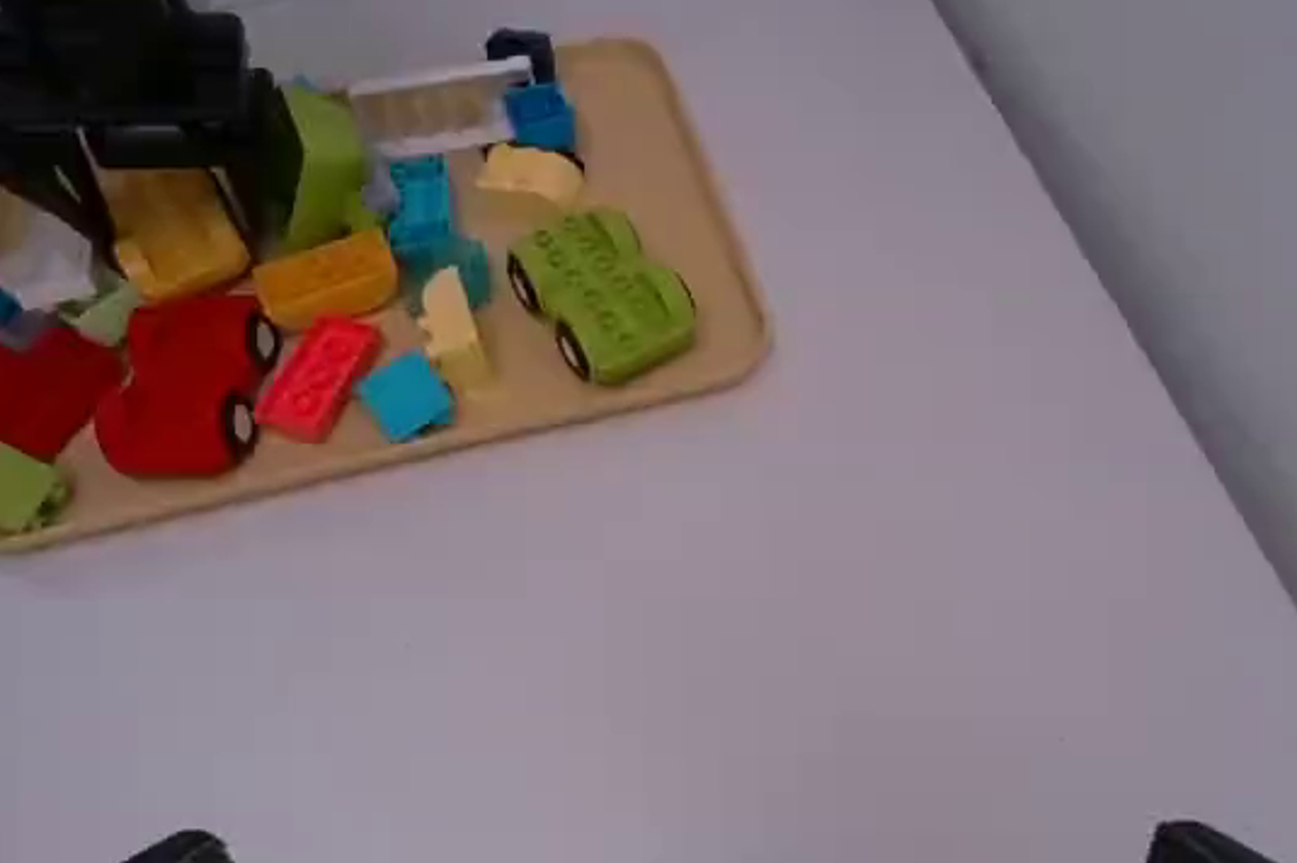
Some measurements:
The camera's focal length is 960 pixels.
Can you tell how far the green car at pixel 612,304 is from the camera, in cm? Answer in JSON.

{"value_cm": 43.4}

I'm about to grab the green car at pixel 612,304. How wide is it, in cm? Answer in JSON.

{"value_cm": 5.8}

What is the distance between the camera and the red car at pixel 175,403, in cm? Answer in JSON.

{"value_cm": 41.3}

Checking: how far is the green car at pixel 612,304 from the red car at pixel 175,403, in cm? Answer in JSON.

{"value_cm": 19.7}

